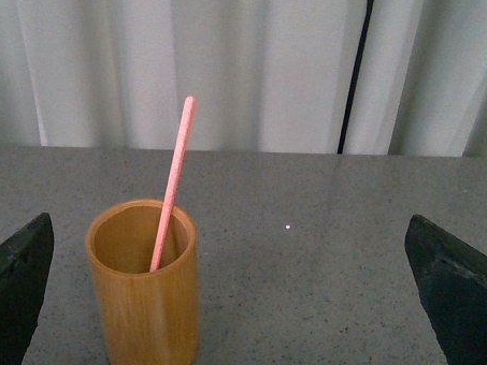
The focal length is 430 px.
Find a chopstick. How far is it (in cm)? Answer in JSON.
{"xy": [173, 178], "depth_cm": 33.2}
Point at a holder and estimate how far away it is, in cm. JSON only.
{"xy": [145, 307], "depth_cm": 29.4}
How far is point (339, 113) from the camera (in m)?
0.616
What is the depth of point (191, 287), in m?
0.318
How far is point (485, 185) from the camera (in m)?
0.567
